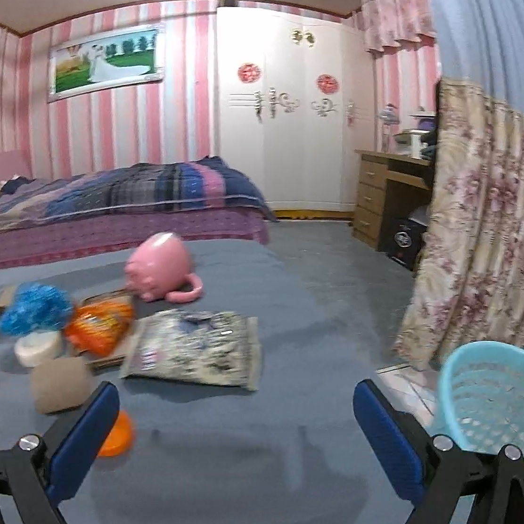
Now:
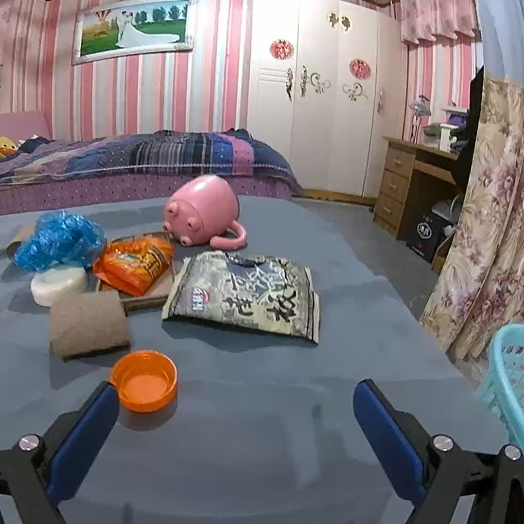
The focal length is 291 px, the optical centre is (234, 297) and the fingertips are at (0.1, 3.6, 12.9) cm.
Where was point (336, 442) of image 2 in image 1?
[271, 473]
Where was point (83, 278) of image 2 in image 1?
[58, 340]
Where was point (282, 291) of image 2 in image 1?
[221, 346]
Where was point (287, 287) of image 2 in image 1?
[226, 342]
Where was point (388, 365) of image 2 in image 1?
[321, 407]
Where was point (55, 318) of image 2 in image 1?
[37, 379]
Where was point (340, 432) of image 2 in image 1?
[275, 465]
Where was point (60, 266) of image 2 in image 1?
[38, 330]
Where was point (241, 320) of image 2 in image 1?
[184, 376]
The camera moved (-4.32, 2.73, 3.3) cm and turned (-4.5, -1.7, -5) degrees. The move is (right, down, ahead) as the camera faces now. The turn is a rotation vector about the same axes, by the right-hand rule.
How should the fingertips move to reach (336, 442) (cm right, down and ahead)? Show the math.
Same point in image 1: (271, 473)
Lens distortion: too large to triangulate
Depth ≈ 14.0 cm
Right of the camera ≈ 5.6 cm
Down from the camera ≈ 8.0 cm
Offset = (right, down, depth) - fingertips = (5.6, 8.0, 14.0) - (0.1, 3.6, 12.9) = (5.5, 4.4, 1.1) cm
Between the fingers? no
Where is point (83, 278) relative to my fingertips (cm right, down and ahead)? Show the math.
Same point in image 1: (58, 340)
Lens distortion: too large to triangulate
Depth ≈ 24.6 cm
Right of the camera ≈ -14.2 cm
Down from the camera ≈ -1.8 cm
Offset = (right, down, depth) - fingertips = (-14.2, -1.8, 24.6) - (0.1, 3.6, 12.9) = (-14.3, -5.4, 11.7) cm
Between the fingers? no
